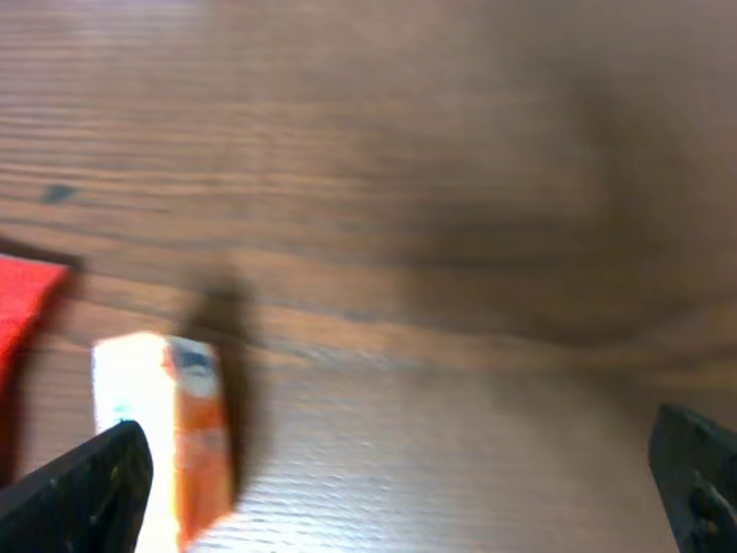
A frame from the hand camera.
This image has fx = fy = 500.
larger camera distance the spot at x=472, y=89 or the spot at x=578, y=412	spot at x=472, y=89
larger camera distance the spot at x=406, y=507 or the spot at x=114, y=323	spot at x=114, y=323
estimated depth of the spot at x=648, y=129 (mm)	225
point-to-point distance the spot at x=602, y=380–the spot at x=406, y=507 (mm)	97
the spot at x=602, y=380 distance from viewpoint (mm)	205
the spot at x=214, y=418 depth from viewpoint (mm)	202
